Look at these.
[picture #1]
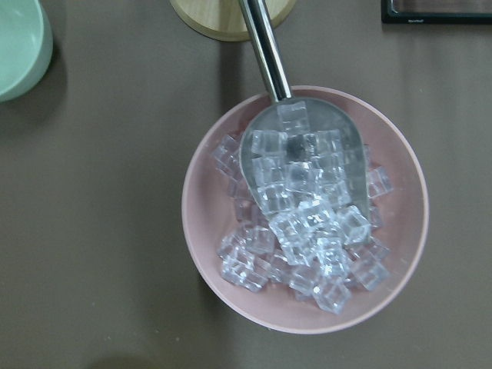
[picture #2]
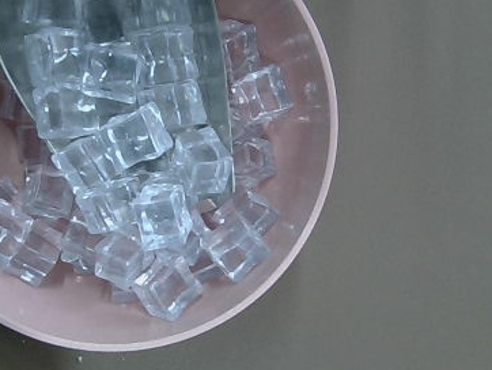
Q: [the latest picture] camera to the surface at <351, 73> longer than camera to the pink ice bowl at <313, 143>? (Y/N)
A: Y
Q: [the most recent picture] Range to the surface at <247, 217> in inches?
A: 12.3 inches
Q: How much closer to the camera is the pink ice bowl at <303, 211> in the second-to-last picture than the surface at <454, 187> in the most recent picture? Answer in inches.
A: 3.8 inches
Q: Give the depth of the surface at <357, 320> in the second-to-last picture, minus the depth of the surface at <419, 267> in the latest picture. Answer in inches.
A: -4.2 inches
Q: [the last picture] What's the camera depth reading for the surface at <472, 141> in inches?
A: 15.6 inches
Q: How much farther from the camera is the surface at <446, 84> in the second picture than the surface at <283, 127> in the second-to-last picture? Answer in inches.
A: 3.9 inches
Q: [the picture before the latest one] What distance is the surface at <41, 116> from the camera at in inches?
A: 15.2 inches
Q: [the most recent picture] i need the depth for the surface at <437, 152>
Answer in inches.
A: 15.5 inches
